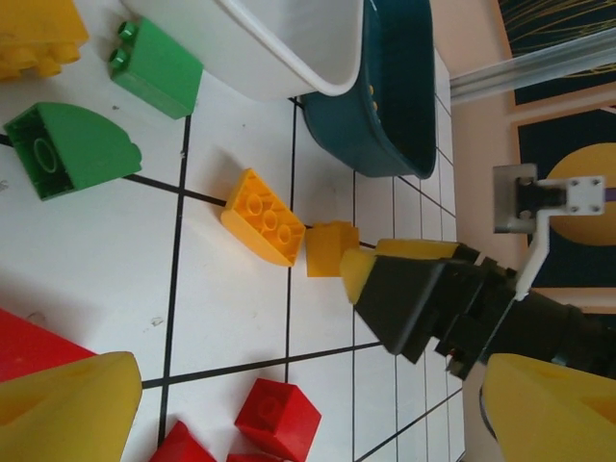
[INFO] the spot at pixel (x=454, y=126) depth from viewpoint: 31.1 inches.
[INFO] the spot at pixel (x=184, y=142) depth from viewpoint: 8.4 inches.
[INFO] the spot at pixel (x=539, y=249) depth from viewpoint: 8.2 inches.
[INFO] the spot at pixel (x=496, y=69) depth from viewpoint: 28.9 inches.
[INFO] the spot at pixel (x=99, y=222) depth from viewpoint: 6.8 inches.
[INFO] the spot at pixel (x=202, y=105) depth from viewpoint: 8.9 inches.
